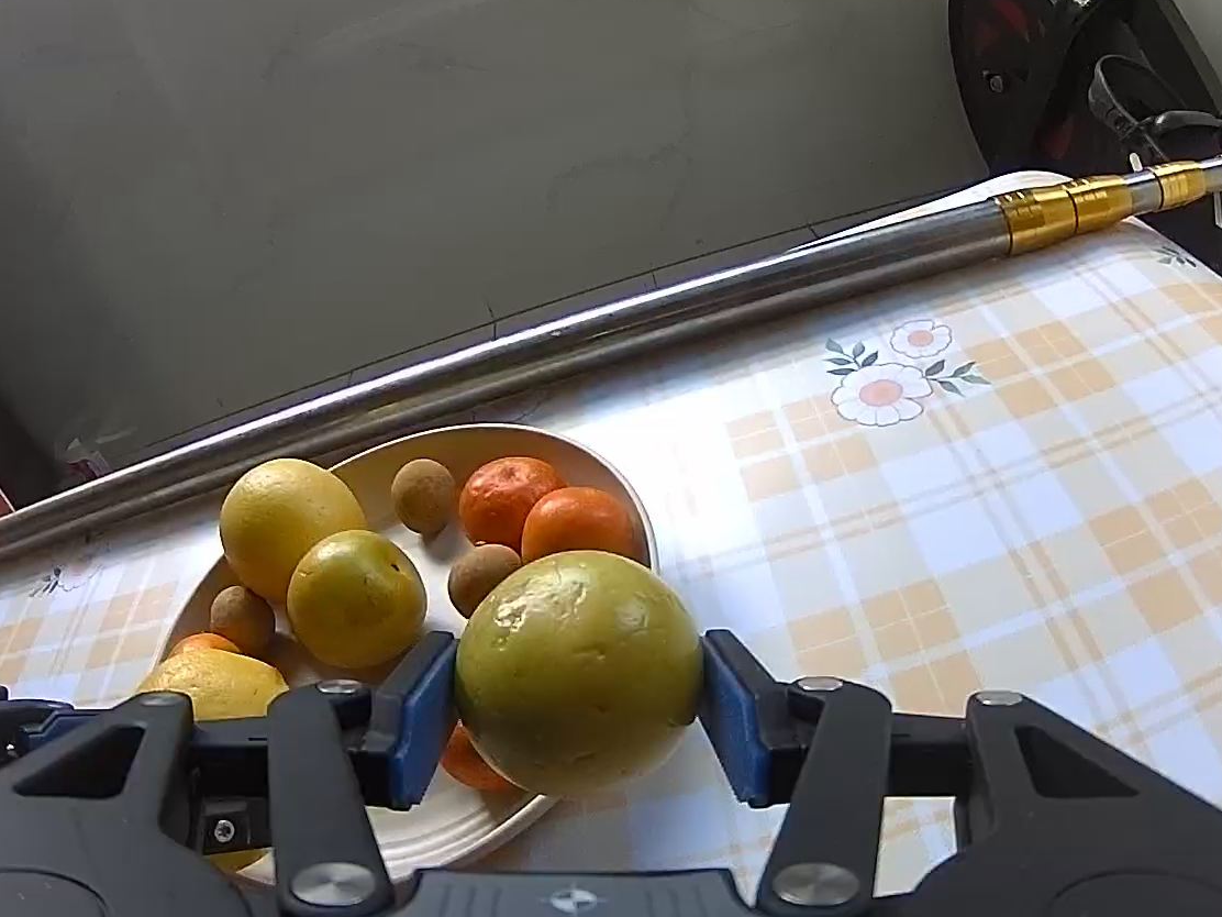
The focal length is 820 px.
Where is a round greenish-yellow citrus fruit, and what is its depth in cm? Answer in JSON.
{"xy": [581, 651], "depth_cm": 11.9}
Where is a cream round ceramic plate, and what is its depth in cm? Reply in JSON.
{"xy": [454, 825], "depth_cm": 22.0}
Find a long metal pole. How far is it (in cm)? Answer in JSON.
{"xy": [356, 418], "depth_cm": 39.1}
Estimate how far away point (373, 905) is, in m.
0.06
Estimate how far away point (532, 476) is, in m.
0.28
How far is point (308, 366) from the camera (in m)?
1.51
